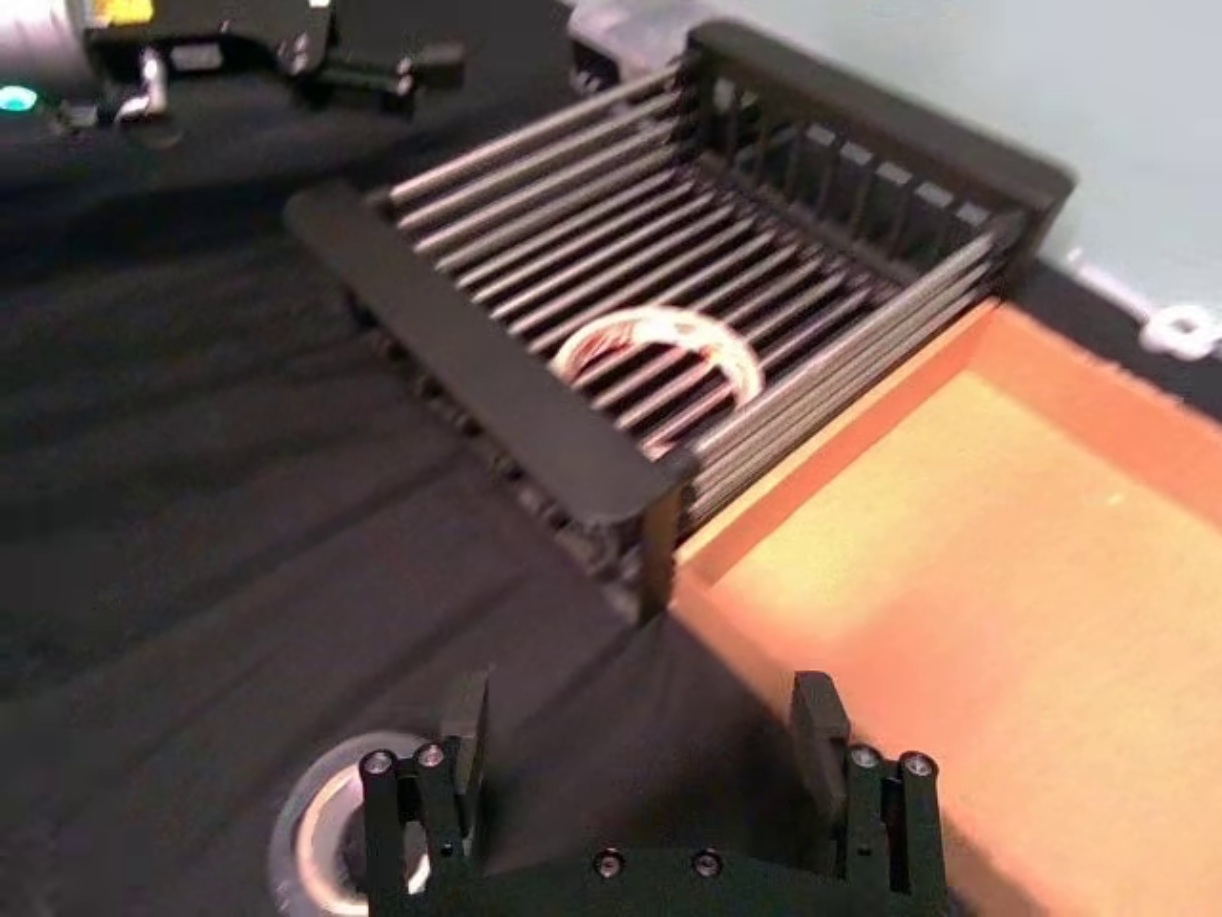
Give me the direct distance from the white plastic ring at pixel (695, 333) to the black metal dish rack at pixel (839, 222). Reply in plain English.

It's about 4.6 inches.

